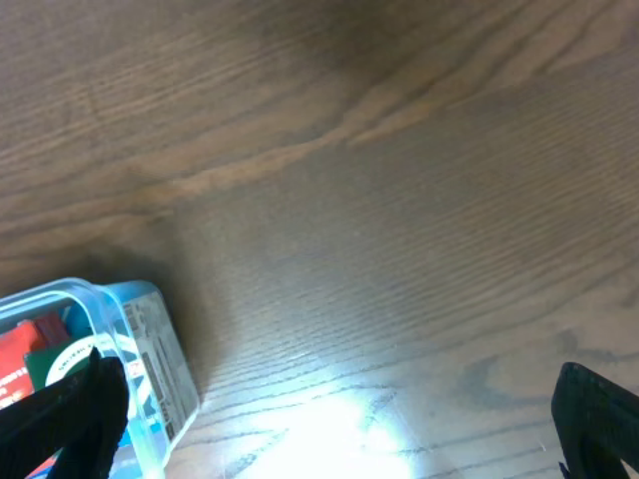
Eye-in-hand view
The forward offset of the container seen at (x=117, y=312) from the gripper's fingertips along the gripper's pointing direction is 14.0 cm.
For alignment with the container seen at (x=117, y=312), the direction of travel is left.
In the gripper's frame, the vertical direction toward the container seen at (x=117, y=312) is down.
